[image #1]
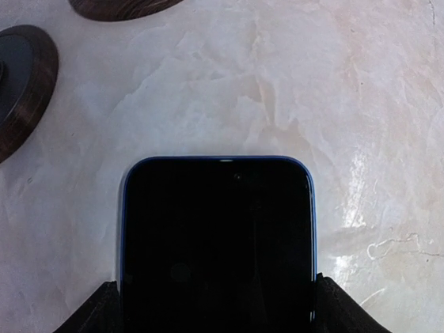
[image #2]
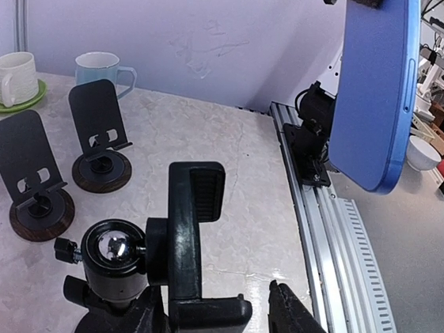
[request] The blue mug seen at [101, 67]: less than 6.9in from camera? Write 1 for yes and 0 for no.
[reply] 0
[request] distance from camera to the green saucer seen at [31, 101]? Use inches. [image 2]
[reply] 18.4in
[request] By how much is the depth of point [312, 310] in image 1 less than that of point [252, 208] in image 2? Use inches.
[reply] 13.1in
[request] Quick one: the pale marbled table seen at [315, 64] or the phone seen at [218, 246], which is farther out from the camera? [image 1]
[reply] the pale marbled table
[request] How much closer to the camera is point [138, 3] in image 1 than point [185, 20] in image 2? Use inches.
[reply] 18.5in
